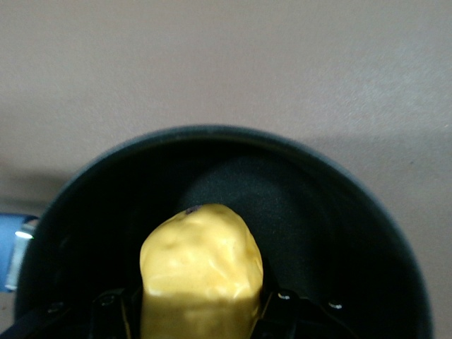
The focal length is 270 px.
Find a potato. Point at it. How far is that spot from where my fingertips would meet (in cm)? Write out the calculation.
Where the fingertips would meet: at (209, 270), depth ≈ 16.4 cm
Potato: at (201, 272), depth ≈ 11.5 cm
Forward = object depth - fingertip depth = 11.5 - 16.4 = -4.9 cm
Right of the fingertips ≈ 0.0 cm
Down from the fingertips ≈ -1.7 cm
Total distance = √(forward² + right² + down²) = √((-4.9)² + 0.0² + (-1.7)²) = 5.2 cm
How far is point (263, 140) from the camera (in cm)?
9.9
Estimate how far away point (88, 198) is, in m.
0.126
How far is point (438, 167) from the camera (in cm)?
17.4
